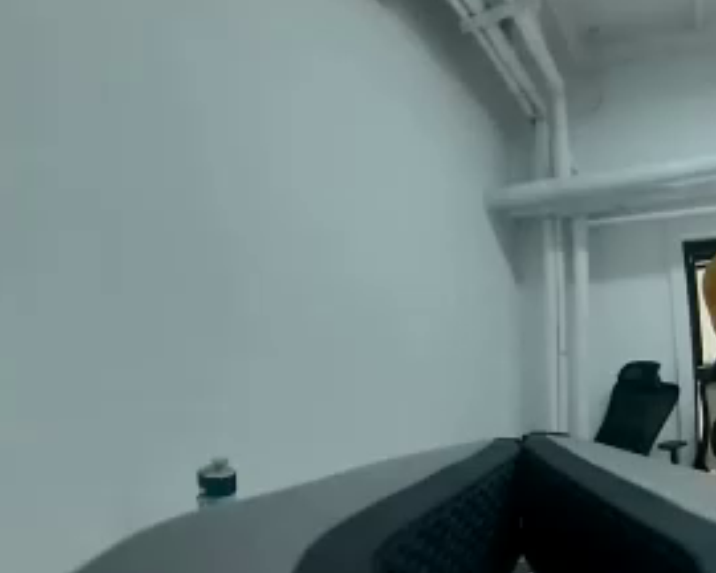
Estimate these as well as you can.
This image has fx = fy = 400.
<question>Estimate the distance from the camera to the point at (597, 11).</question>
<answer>Roughly 1.94 metres</answer>
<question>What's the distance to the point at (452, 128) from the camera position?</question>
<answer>Roughly 2.05 metres</answer>
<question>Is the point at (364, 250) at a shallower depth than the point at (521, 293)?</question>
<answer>Yes</answer>
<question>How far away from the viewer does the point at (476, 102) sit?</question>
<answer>Roughly 2.26 metres</answer>
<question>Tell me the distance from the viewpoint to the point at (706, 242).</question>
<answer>Roughly 1.79 metres</answer>
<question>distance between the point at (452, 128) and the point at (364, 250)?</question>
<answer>Roughly 0.99 metres</answer>
